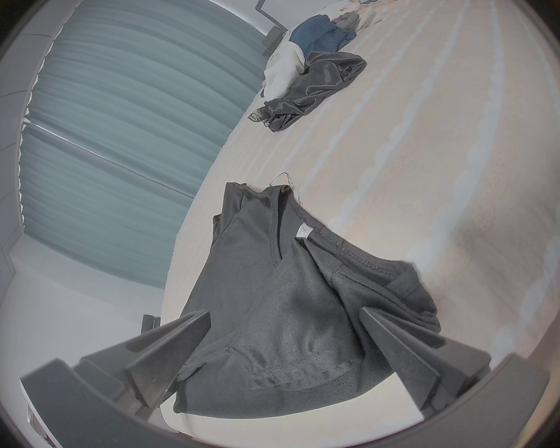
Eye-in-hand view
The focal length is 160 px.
distance from camera to the spot at [348, 123]? (Unit: cm) Digits only.

18.1

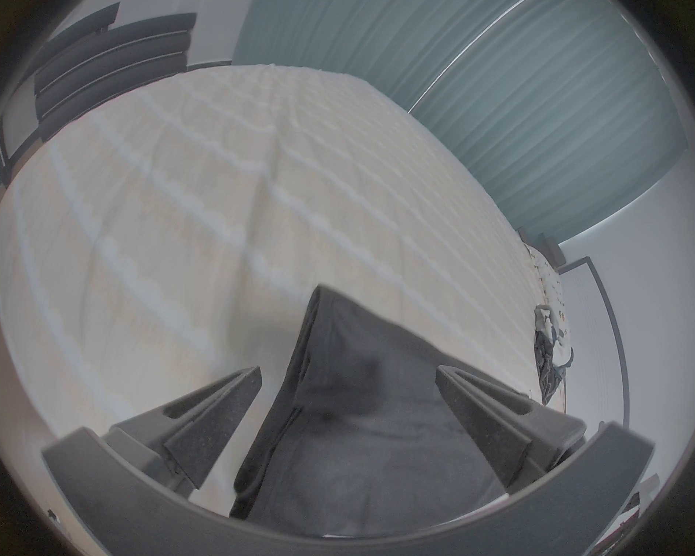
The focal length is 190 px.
distance from camera to the spot at [221, 155]? (Unit: cm) Digits only.

16.3

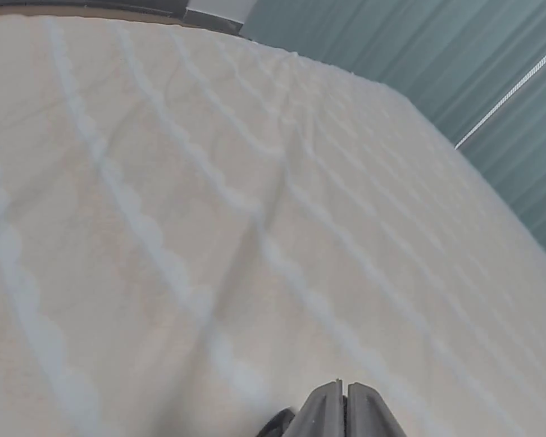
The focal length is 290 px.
distance from camera to the spot at [466, 186]? (Unit: cm) Digits only.

65.4

